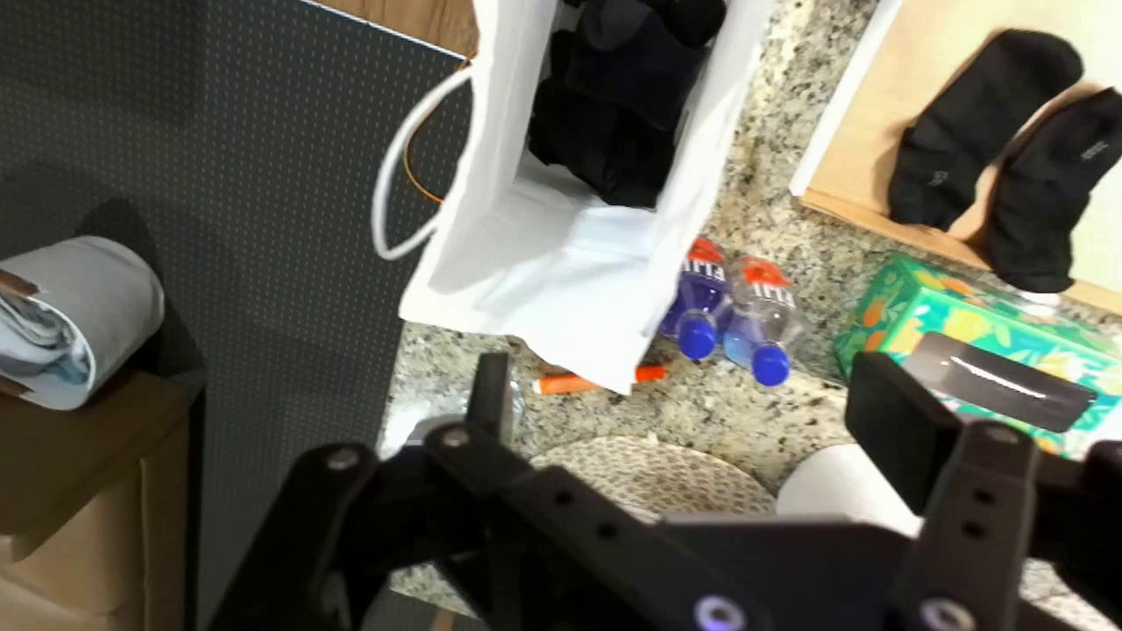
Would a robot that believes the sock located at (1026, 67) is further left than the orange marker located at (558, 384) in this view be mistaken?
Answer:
Yes
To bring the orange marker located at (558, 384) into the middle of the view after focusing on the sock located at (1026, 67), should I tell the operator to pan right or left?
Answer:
Left
